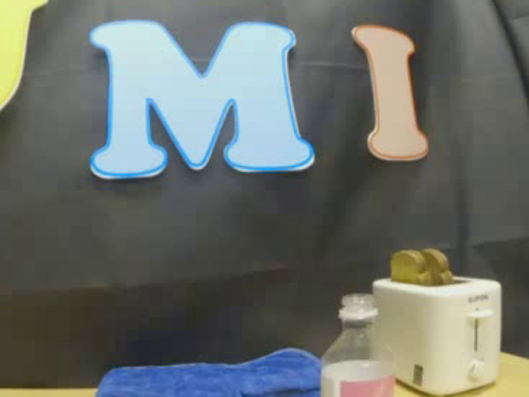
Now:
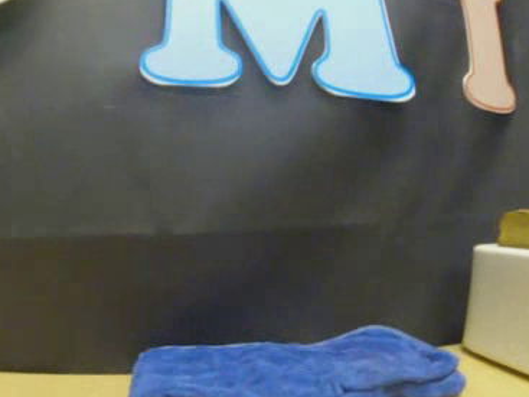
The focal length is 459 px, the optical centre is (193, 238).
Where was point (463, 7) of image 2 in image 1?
[371, 69]
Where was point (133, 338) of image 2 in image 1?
[103, 362]
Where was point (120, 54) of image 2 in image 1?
[78, 150]
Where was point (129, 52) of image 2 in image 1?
[84, 150]
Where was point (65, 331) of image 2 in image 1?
[52, 357]
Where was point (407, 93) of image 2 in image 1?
[306, 161]
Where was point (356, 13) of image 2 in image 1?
[263, 97]
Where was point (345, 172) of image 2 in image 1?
[257, 230]
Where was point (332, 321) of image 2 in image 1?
[256, 345]
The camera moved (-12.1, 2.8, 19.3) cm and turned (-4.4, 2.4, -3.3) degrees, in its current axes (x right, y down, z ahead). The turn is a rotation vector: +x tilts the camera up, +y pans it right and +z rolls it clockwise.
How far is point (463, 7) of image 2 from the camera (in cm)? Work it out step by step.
In image 1: (371, 69)
Lens distortion: too large to triangulate
Depth: about 59.4 cm
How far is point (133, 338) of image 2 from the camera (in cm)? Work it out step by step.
In image 1: (103, 362)
Lens distortion: too large to triangulate
Depth: about 54.8 cm
